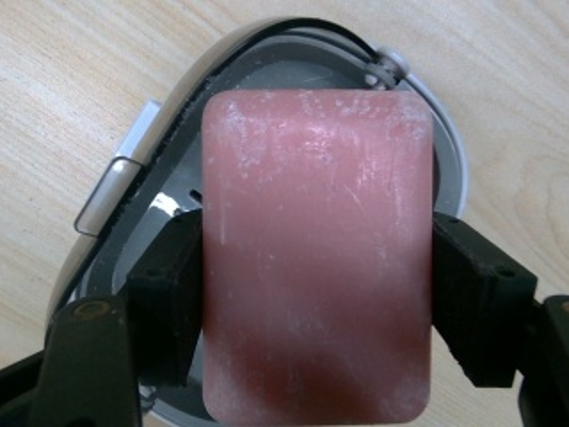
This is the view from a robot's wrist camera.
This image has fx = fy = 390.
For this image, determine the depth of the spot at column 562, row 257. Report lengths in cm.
16.7 centimetres, roughly.
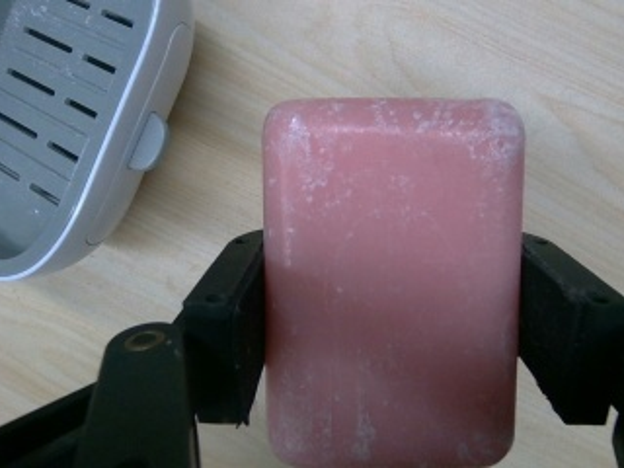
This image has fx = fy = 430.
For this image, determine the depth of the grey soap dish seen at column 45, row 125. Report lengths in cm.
15.7 centimetres, roughly.
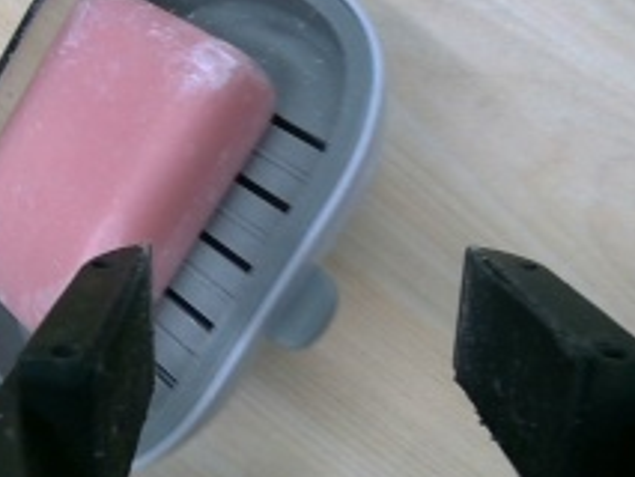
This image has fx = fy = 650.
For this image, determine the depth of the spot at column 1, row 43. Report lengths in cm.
19.1 centimetres, roughly.
